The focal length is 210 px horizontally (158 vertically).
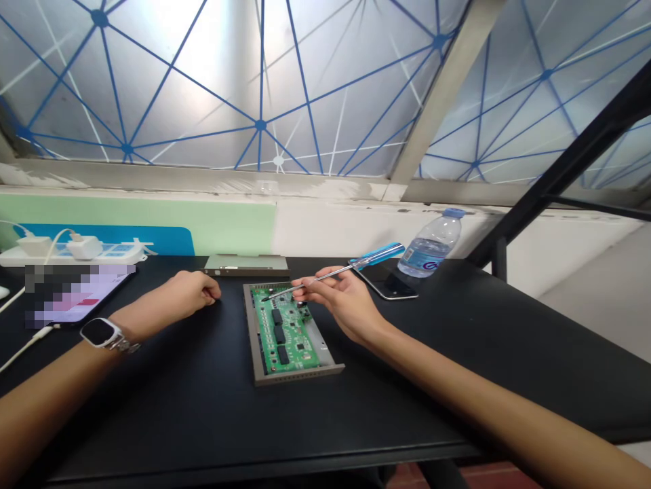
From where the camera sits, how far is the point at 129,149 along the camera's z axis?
1.104 ft

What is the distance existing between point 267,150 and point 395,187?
327 millimetres

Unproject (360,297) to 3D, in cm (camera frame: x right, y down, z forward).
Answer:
(3.9, 8.7, 28.5)

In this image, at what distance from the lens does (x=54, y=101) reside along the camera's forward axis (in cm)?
25.6

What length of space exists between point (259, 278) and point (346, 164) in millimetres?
387

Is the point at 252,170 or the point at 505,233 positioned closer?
the point at 252,170

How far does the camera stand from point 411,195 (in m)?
0.69

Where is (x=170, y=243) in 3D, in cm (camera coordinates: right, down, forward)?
(-35.2, -0.4, 42.0)

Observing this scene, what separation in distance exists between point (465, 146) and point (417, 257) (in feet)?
1.30

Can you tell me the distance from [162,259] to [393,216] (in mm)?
554

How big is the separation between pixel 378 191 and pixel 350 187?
76mm

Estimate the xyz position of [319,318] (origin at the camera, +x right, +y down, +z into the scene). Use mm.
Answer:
(-12, 153, 344)

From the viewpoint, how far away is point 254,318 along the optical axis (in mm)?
285

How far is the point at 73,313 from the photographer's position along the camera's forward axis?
0.23 meters

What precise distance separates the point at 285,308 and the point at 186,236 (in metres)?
0.30

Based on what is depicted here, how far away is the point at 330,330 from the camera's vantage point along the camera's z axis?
0.33 m

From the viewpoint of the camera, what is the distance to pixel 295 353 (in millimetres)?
273

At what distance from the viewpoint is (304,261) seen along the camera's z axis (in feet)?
1.75

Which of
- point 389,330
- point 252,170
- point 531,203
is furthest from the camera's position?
point 531,203

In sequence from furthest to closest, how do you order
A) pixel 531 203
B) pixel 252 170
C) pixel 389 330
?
pixel 531 203 > pixel 252 170 > pixel 389 330

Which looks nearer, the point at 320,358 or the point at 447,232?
the point at 320,358

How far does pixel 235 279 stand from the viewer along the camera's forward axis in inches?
15.15

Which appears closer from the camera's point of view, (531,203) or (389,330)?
(389,330)
